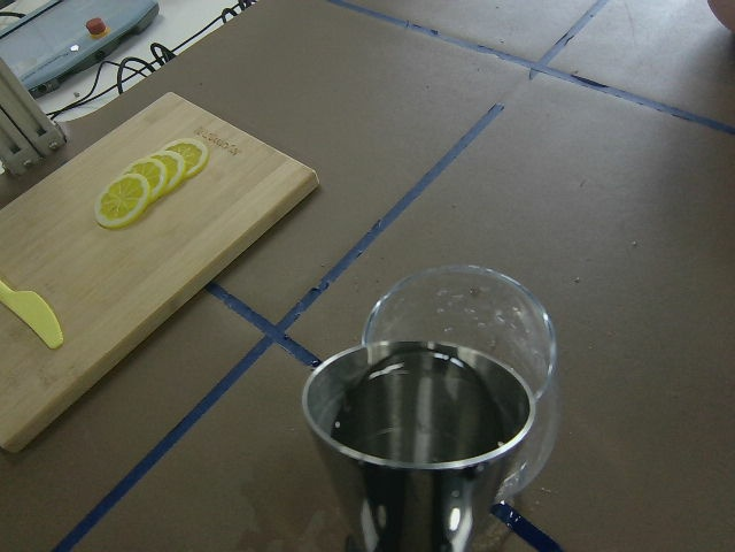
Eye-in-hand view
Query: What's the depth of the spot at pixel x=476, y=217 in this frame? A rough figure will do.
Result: 458 millimeters
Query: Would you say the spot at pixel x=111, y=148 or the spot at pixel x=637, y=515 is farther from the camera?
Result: the spot at pixel x=111, y=148
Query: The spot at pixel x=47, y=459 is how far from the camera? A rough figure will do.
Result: 388 millimeters
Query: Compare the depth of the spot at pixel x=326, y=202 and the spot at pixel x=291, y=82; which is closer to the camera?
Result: the spot at pixel x=326, y=202
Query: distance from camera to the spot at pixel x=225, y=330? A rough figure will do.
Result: 429 millimeters
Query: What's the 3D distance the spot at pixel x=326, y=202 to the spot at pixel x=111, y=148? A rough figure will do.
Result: 249 millimeters
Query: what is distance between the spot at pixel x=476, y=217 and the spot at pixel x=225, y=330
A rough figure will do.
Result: 229 millimeters
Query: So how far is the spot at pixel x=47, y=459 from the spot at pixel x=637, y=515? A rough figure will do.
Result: 399 millimeters
